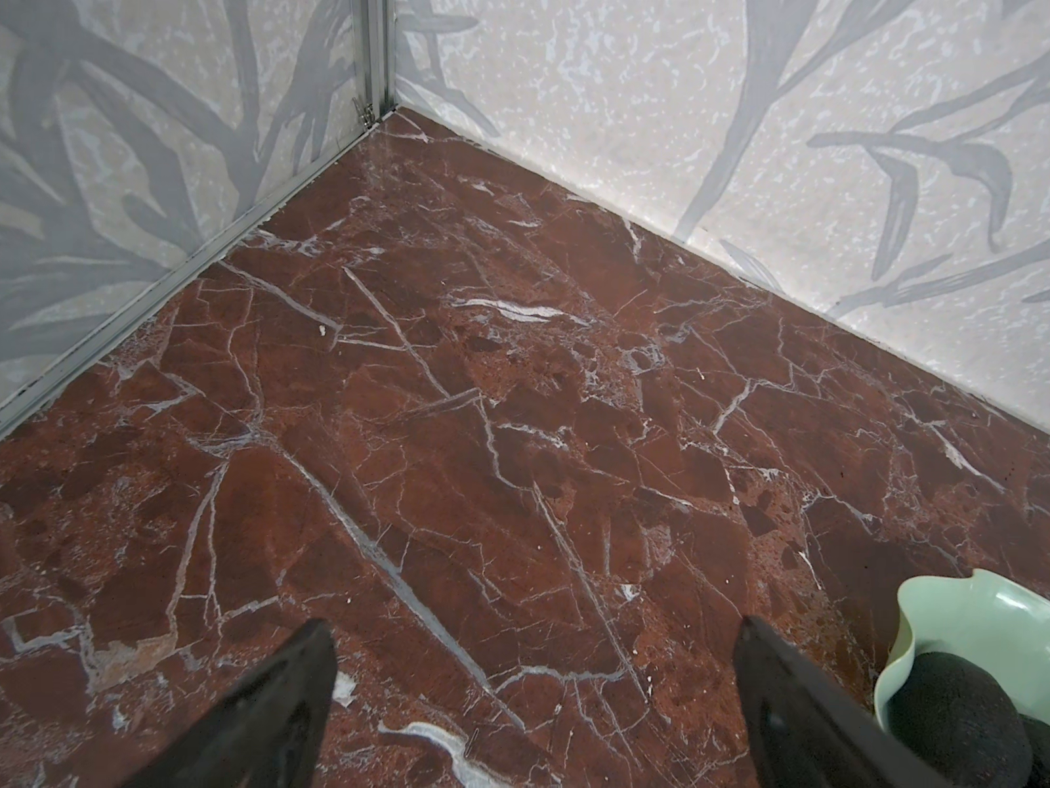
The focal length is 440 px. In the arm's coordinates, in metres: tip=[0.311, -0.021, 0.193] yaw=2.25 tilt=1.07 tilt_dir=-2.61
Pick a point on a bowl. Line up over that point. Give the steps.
Bowl: pixel (1022, 628)
Going straight down, the gripper lands at: (438, 683)
Gap right in the image ≈ 0.380 m
Gap up in the image ≈ 0.027 m
Image right, in the arm's axes = (cos(yaw), sin(yaw)) = (cos(2.25), sin(2.25)) = (-0.628, 0.778)
Image up, in the arm's axes = (-sin(yaw), cos(yaw)) = (-0.778, -0.628)
Move = gap right · image right + gap up · image up = 0.380 · (-0.628, 0.778) + 0.027 · (-0.778, -0.628) = (-0.260, 0.279) m
Goal = tip + move = (0.311, -0.021) + (-0.260, 0.279) = (0.051, 0.258) m
Distance to move = √((-0.260)² + 0.279²) = 0.381 m
Lined up before the move (within 0.02 m)? 0.381 ≥ 0.02, so no
